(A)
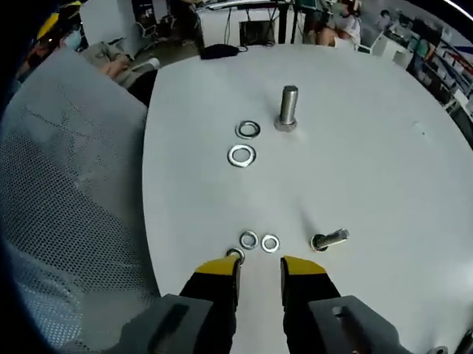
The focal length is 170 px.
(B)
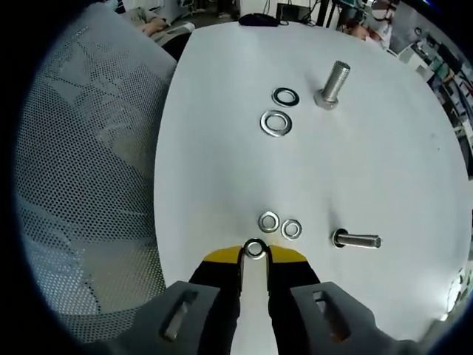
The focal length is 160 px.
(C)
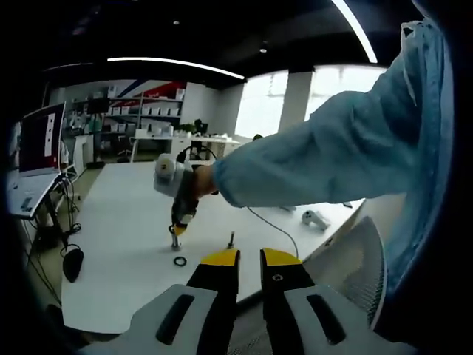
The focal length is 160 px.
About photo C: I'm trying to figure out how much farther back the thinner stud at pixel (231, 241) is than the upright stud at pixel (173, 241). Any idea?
Approximately 2.8 inches.
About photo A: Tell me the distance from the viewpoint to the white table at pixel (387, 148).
Approximately 8.2 inches.
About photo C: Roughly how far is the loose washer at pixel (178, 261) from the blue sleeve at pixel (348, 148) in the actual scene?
Approximately 17.2 inches.
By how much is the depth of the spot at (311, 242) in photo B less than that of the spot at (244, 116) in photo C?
164.4 inches.
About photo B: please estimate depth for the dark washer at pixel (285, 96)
Approximately 7.2 inches.
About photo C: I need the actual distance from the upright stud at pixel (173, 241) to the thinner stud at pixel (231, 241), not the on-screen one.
Approximately 6.8 inches.
